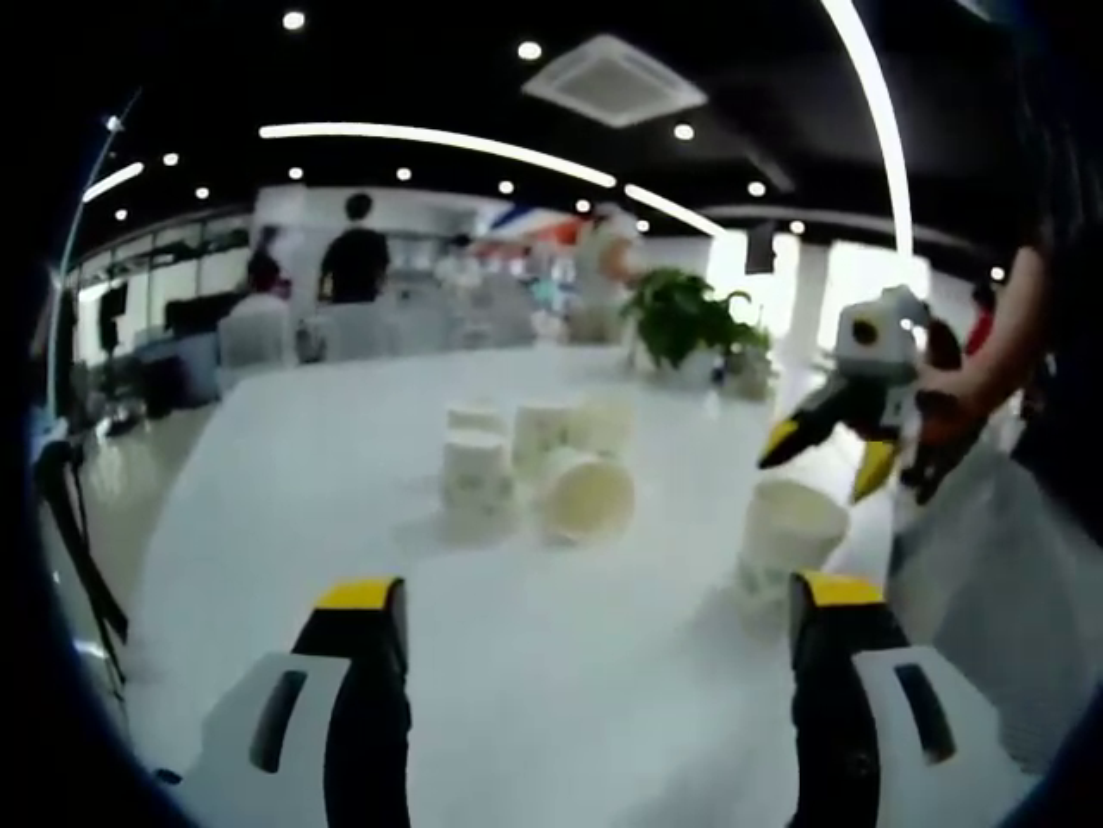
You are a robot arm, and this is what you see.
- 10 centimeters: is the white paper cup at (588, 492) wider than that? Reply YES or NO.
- NO.
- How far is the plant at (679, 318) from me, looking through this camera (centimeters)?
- 85.0 centimeters.
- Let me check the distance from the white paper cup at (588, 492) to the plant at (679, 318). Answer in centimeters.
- 67.0 centimeters.
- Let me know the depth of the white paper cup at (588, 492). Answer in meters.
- 0.300 meters.
